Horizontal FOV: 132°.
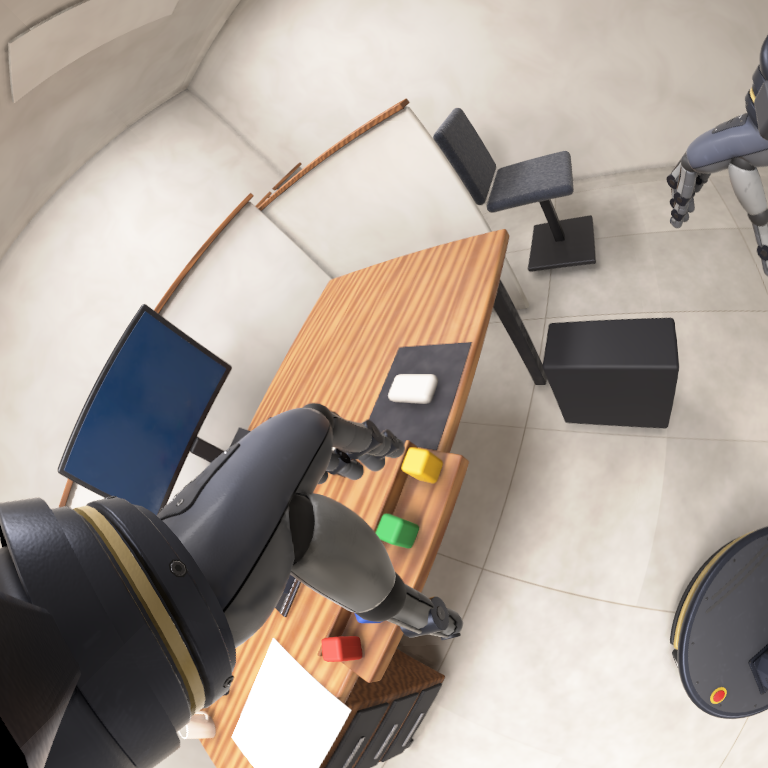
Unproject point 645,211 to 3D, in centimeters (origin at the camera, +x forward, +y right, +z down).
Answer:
(137.9, 156.5, -103.2)

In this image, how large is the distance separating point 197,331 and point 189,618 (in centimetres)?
166.2

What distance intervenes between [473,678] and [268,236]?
2.289m

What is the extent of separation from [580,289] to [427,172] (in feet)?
3.163

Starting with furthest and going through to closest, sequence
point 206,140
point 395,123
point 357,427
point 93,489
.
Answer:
point 206,140
point 395,123
point 93,489
point 357,427

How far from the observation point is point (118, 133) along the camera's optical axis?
5.347 ft

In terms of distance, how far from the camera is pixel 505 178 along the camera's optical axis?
147.3cm

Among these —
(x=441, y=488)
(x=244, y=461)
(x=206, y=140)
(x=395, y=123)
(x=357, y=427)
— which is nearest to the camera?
(x=244, y=461)

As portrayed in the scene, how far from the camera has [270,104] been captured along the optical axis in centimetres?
211.8

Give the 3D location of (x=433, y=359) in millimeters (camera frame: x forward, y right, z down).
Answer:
(775, 116, -57)

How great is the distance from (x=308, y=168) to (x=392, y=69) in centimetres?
136.2

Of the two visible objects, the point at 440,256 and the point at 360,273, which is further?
the point at 360,273

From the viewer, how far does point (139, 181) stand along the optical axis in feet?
6.264

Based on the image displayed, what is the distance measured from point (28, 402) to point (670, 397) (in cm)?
348.5

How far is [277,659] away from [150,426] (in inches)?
30.65

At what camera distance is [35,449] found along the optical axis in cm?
145.1

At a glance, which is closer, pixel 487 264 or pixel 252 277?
pixel 487 264

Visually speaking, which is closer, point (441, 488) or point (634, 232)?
point (441, 488)

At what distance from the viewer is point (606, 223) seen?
154.1 centimetres

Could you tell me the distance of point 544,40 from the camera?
3.516ft

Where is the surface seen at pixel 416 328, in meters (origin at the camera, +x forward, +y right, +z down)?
(0.884, 0.087, -0.148)

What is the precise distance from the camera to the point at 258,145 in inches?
102.15

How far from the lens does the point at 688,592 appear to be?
21.22 inches
